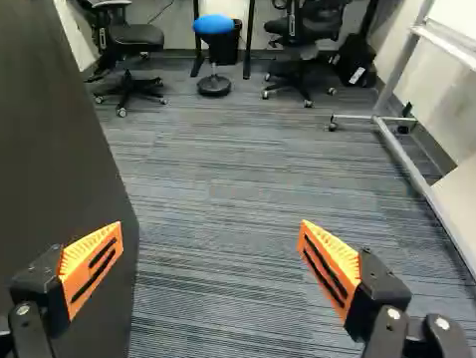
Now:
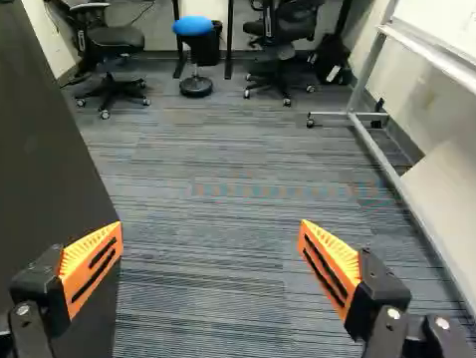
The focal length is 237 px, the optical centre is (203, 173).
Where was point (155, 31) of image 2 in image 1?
[174, 29]
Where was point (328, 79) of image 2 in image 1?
[351, 81]
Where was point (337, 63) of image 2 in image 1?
[361, 64]
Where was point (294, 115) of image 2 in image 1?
[315, 117]
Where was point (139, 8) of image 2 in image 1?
[159, 6]
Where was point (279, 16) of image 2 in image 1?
[303, 15]
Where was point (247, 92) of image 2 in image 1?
[266, 93]
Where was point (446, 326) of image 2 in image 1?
on the gripper
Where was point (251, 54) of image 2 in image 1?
[271, 54]
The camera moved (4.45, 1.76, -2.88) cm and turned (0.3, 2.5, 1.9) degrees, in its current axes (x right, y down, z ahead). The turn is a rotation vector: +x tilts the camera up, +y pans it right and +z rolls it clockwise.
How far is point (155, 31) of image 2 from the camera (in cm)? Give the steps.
In image 1: (174, 29)
Lens distortion: small
Corrected for the turn = (174, 29) rotated by (-0.3, -2.5, -1.9) degrees = (159, 31)
Shift in x = 159 - 155 = 4 px, too small to triangulate
Estimated depth ~ 277.4 cm
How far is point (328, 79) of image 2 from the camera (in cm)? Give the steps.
In image 1: (351, 81)
Lens distortion: small
Corrected for the turn = (351, 81) rotated by (-0.3, -2.5, -1.9) degrees = (334, 80)
Shift in x = 334 - 328 = 6 px, too small to triangulate
Estimated depth ~ 226.4 cm
